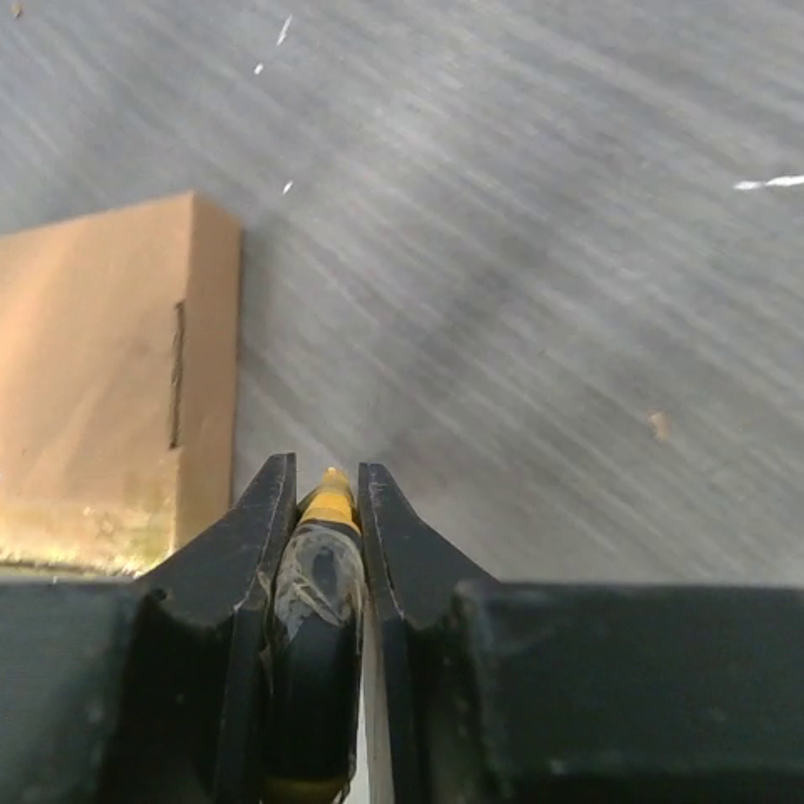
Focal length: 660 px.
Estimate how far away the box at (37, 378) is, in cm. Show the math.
True size ~ 13.0 cm
Edge pixels: (28, 565), (45, 227)
Size in the image = sqrt((45 - 28)**2 + (565 - 227)**2) = 338 px
Distance = focal length * true size / size in the image = 660 * 13.0 / 338 = 25.4 cm
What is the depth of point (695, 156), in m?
0.189
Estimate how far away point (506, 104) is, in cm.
21.6
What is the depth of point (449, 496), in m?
0.207
